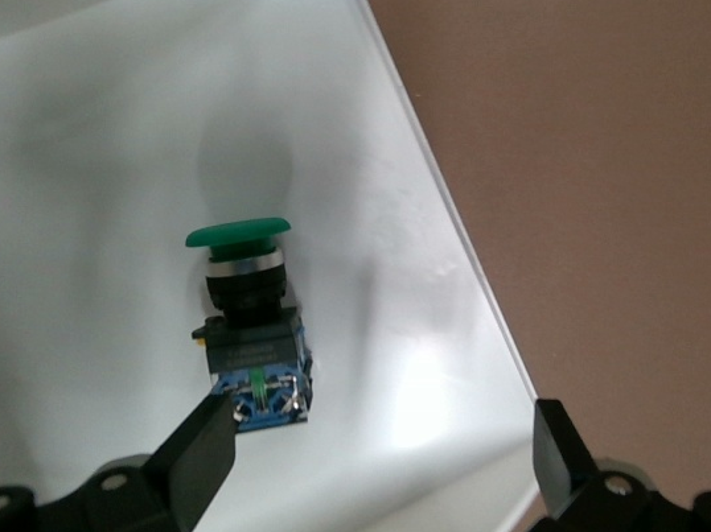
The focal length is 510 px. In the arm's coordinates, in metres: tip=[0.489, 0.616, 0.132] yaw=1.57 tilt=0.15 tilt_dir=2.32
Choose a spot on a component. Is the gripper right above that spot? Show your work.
Component: pixel (258, 354)
Going straight down, the gripper lands at: (380, 354)
Error right in the image ≈ -0.047 m
Error up in the image ≈ 0.011 m
Image right, in the arm's axes = (cos(yaw), sin(yaw)) = (cos(1.57), sin(1.57)) = (0.001, 1.000)
Image up, in the arm's axes = (-sin(yaw), cos(yaw)) = (-1.000, 0.001)
Move = error right · image right + error up · image up = -0.047 · (0.001, 1.000) + 0.011 · (-1.000, 0.001) = (-0.011, -0.047) m
Target = tip + move = (0.489, 0.616) + (-0.011, -0.047) = (0.478, 0.569) m
Distance to move = √((-0.011)² + (-0.047)²) = 0.048 m
Lined up (within 0.02 m)? 0.048 ≥ 0.02, so no
